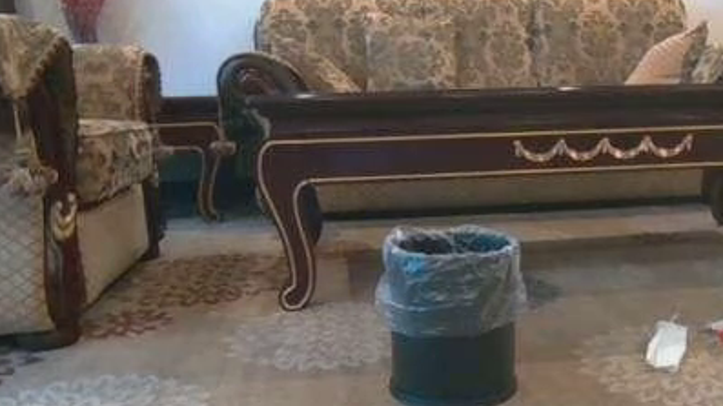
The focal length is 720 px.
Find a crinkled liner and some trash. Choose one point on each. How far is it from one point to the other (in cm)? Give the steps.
Crinkled liner: at (450, 281), depth ≈ 113.2 cm
Trash: at (669, 343), depth ≈ 140.4 cm
Difference in the image plane ≈ 45.4 cm
Depth difference = 140.4 - 113.2 = 27.2 cm
Distance = sqrt(difference in the image plane^2 + depth difference^2) = sqrt(45.4^2 + 27.2^2) = 52.9 cm
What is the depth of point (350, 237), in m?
2.604
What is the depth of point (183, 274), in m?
2.148
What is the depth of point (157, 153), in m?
2.346
